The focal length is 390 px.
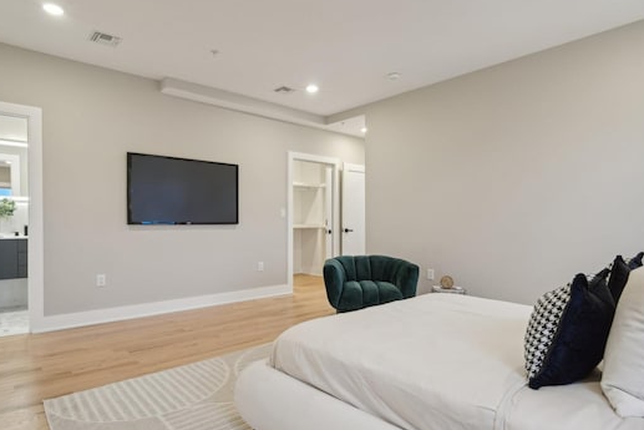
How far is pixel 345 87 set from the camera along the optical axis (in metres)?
4.70

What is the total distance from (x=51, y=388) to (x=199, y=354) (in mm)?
1006

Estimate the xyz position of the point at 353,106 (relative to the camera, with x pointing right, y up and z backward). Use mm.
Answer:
(420, 1487, -5458)

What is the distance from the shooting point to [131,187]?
417 centimetres

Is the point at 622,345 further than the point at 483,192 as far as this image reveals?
No

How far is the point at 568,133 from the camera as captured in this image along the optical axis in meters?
3.60

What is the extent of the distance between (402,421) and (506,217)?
124 inches

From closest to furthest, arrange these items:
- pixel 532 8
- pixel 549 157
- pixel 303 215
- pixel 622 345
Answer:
1. pixel 622 345
2. pixel 532 8
3. pixel 549 157
4. pixel 303 215

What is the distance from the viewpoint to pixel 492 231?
4.06 metres

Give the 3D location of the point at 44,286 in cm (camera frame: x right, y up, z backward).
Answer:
(-268, -69, -360)

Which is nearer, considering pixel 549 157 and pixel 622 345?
pixel 622 345

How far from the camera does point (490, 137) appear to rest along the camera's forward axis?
412cm

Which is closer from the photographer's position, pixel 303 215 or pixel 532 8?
pixel 532 8

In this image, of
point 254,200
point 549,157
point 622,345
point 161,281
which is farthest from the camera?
point 254,200

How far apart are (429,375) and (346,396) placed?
1.14 ft

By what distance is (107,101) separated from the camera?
405 centimetres

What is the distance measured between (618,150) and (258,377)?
133 inches

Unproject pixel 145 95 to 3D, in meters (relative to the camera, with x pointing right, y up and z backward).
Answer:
(-1.99, 1.34, -4.32)

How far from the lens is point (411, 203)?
478 cm

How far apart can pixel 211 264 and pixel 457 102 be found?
346cm

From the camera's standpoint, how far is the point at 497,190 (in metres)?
4.04

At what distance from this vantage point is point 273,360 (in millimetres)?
1849

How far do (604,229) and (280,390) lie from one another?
3.13 m
